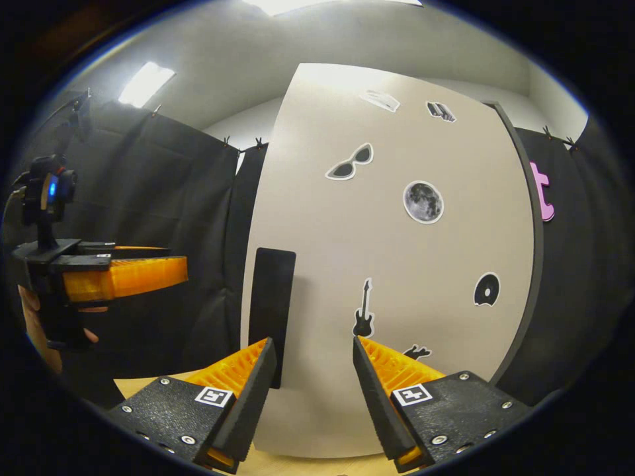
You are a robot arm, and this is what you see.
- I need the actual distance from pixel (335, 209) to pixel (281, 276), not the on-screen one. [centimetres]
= 8.0
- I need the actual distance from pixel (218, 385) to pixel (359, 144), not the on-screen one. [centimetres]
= 24.3
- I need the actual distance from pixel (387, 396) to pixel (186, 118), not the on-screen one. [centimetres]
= 273.9
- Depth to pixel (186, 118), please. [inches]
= 66.5
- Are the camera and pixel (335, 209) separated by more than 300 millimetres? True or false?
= False
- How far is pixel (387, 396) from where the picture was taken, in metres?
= 0.066
